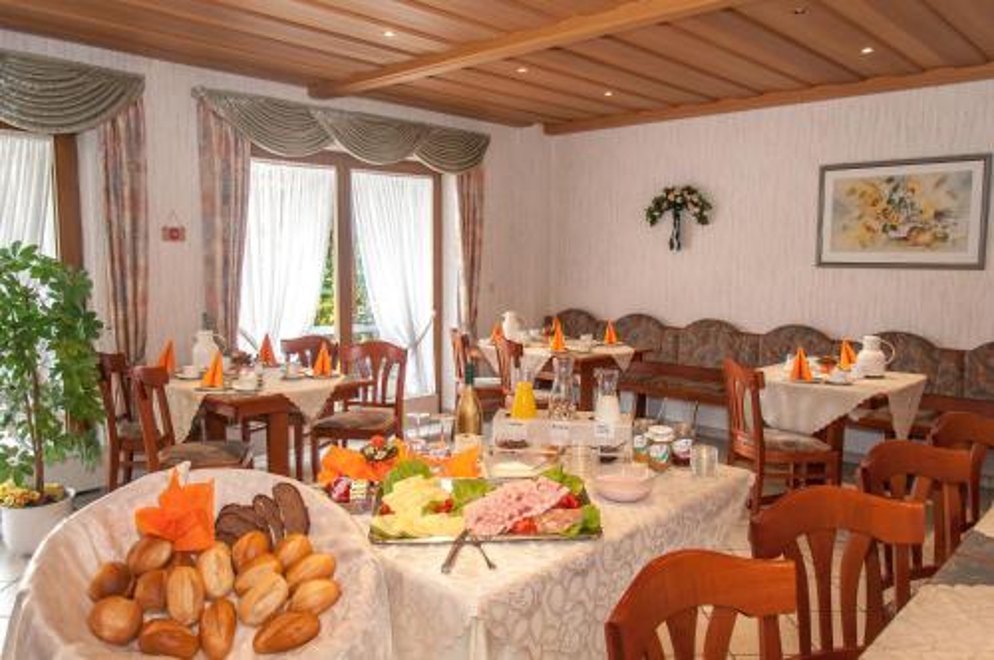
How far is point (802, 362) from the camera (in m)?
4.129
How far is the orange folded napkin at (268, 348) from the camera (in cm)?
450.4
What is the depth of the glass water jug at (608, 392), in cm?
229.3
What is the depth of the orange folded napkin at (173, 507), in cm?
130.2
